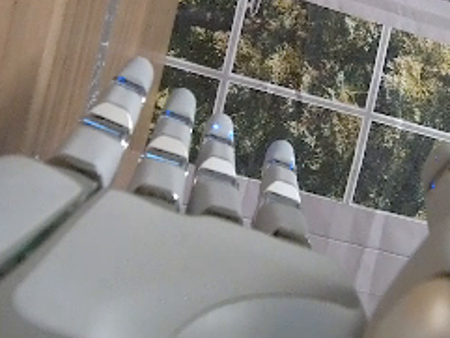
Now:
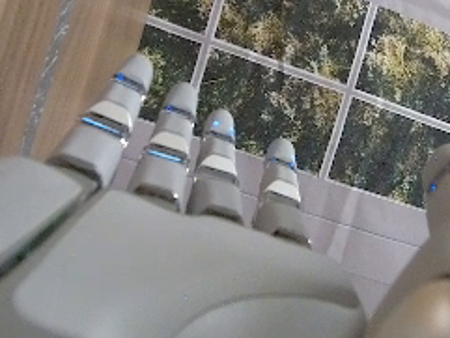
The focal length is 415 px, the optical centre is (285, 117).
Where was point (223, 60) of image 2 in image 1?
[241, 94]
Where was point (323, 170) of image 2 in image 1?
[347, 195]
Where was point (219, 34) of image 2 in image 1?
[236, 69]
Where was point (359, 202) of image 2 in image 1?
[385, 225]
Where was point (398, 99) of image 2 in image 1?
[418, 119]
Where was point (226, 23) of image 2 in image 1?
[243, 57]
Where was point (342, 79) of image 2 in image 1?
[360, 103]
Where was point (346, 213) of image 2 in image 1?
[373, 237]
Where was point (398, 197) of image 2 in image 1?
[424, 216]
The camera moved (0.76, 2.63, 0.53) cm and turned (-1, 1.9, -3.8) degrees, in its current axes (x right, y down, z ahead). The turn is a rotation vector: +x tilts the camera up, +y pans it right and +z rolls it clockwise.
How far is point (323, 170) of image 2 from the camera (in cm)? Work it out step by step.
Match in image 1: (347, 195)
Lens distortion: small, but non-square pixels can throw off triangulation
Depth ≈ 56.4 cm
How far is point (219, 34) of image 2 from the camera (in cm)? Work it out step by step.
Match in image 1: (236, 69)
Lens distortion: small, but non-square pixels can throw off triangulation
Depth ≈ 53.7 cm
